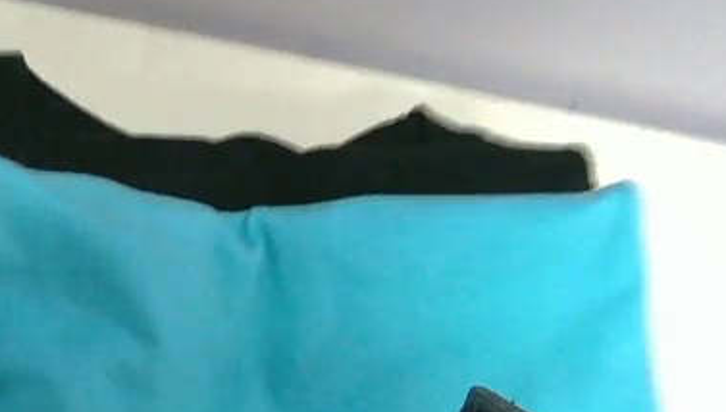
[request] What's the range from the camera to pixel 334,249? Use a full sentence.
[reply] Seen from the camera, pixel 334,249 lies at a depth of 9.4in.
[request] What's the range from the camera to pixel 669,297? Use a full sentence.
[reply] Seen from the camera, pixel 669,297 lies at a depth of 16.0in.
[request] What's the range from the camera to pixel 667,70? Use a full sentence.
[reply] Seen from the camera, pixel 667,70 lies at a depth of 15.6in.
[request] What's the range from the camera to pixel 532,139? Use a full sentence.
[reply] Seen from the camera, pixel 532,139 lies at a depth of 15.7in.
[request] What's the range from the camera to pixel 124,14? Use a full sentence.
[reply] Seen from the camera, pixel 124,14 lies at a depth of 13.3in.
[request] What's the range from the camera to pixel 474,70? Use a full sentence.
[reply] Seen from the camera, pixel 474,70 lies at a depth of 15.3in.
